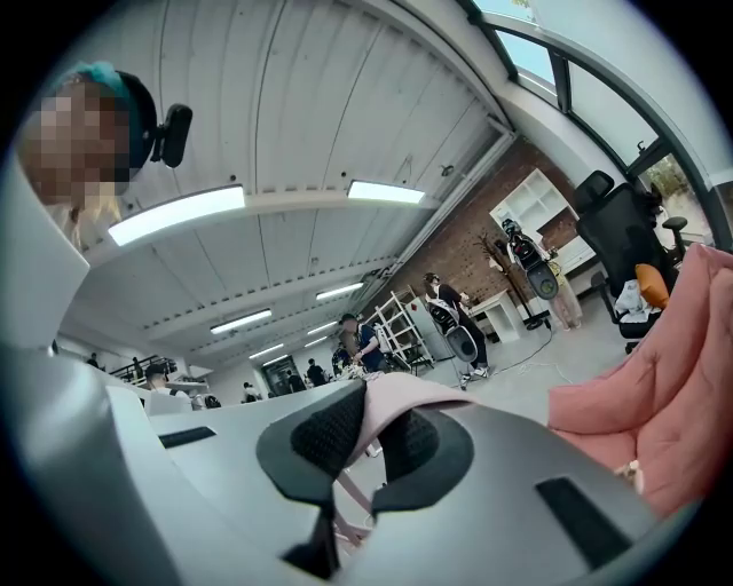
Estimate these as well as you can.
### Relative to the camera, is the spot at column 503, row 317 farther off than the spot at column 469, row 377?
yes

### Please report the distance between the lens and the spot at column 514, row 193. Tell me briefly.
214 cm.

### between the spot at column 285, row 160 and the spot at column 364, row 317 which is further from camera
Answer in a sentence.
The spot at column 364, row 317 is more distant.

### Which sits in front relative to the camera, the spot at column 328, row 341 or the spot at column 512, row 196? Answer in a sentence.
The spot at column 512, row 196 is closer.

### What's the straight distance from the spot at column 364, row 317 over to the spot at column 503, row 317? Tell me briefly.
Somewhere around 412 cm.

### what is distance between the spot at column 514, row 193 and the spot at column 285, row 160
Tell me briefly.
Just about 334 cm.

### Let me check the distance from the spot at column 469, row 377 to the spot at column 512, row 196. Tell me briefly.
Roughly 303 cm in a straight line.

